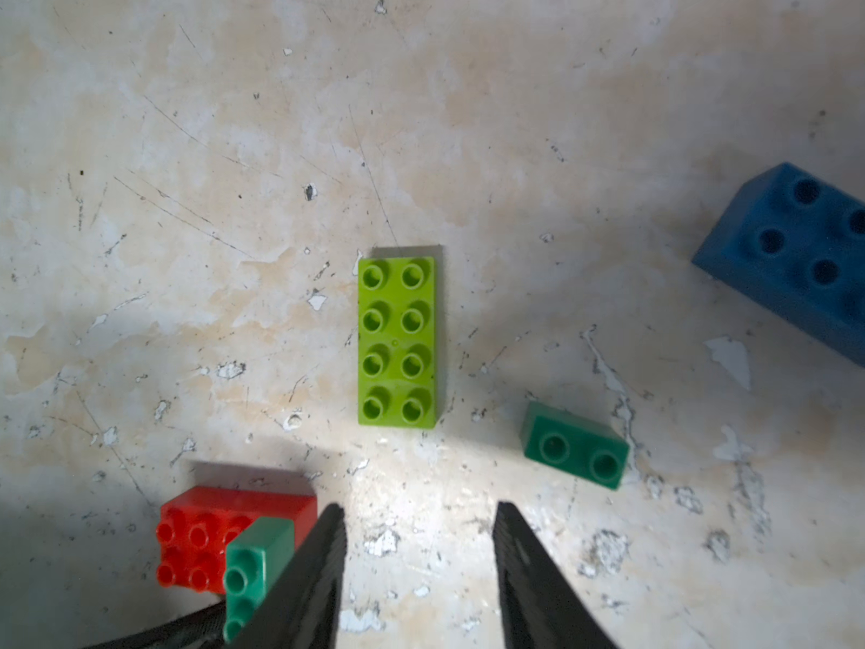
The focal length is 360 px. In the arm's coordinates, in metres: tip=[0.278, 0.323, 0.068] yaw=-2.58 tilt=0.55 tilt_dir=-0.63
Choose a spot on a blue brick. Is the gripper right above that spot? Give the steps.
Blue brick: at (817, 269)
Going straight down, the gripper lands at: (440, 454)
Gap right in the image ~ 0.116 m
Gap up in the image ~ 0.065 m
Image right, in the arm's axes = (cos(yaw), sin(yaw)) = (cos(-2.58), sin(-2.58)) = (-0.846, -0.533)
Image up, in the arm's axes = (-sin(yaw), cos(yaw)) = (0.533, -0.846)
Move = gap right * image right + gap up * image up = 0.116 * (-0.846, -0.533) + 0.065 * (0.533, -0.846) = (-0.063, -0.117) m
Goal = tip + move = (0.278, 0.323) + (-0.063, -0.117) = (0.215, 0.206) m
Distance to move = sqrt((-0.063)**2 + (-0.117)**2) = 0.133 m
Lined up (within 0.02 m)? 0.133 >= 0.02, so no
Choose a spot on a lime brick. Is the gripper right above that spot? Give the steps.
Lime brick: at (397, 340)
Going straight down, the gripper lands at: (440, 454)
Gap right in the image ~ -0.016 m
Gap up in the image ~ 0.043 m
Image right, in the arm's axes = (cos(yaw), sin(yaw)) = (cos(-2.58), sin(-2.58)) = (-0.846, -0.533)
Image up, in the arm's axes = (-sin(yaw), cos(yaw)) = (0.533, -0.846)
Move = gap right * image right + gap up * image up = -0.016 * (-0.846, -0.533) + 0.043 * (0.533, -0.846) = (0.036, -0.028) m
Goal = tip + move = (0.278, 0.323) + (0.036, -0.028) = (0.314, 0.295) m
Distance to move = sqrt(0.036**2 + (-0.028)**2) = 0.046 m
Lined up (within 0.02 m)? 0.046 >= 0.02, so no
